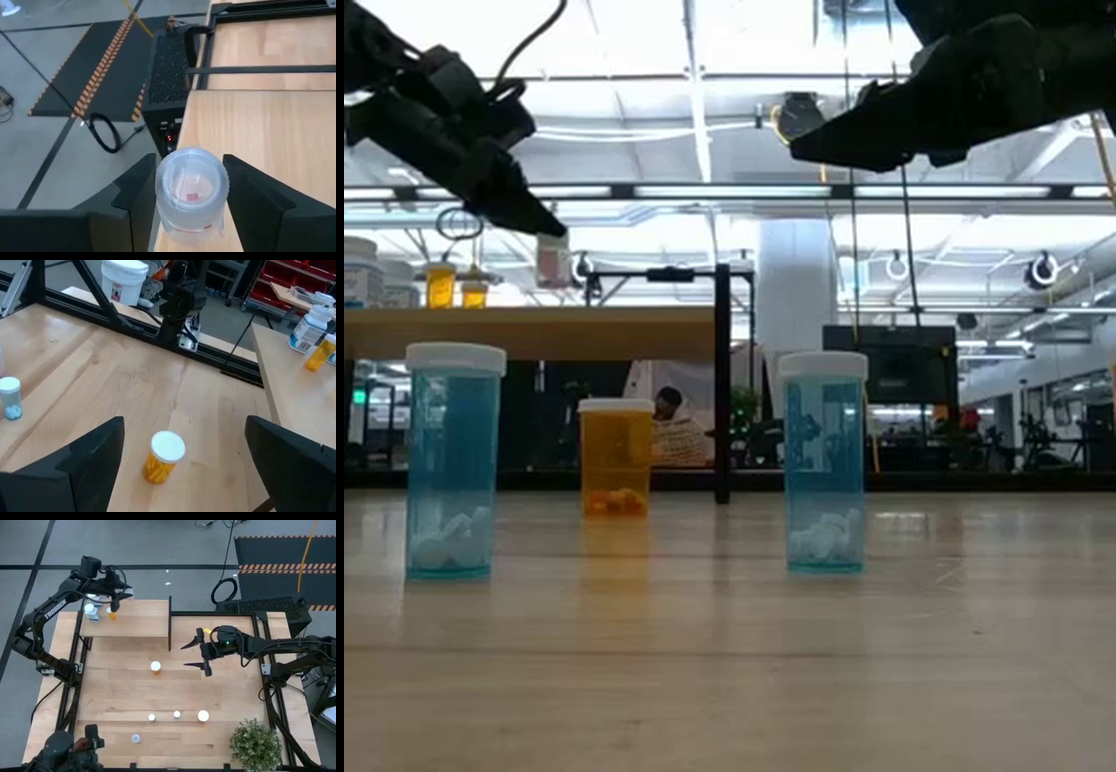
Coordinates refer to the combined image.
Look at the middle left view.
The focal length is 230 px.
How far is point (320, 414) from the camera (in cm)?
29.4
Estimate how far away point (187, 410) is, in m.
0.450
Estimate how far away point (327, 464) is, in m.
0.060
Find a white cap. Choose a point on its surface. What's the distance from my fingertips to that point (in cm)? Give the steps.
Where the fingertips would meet: pixel (184, 424), depth ≈ 10.9 cm
White cap: pixel (164, 456), depth ≈ 27.6 cm
Forward = object depth - fingertip depth = 27.6 - 10.9 = 16.7 cm
Right of the fingertips ≈ -0.8 cm
Down from the fingertips ≈ 6.7 cm
Straight-line distance = sqrt(forward^2 + right^2 + down^2) = sqrt(16.7^2 + (-0.8)^2 + 6.7^2) = 18.0 cm
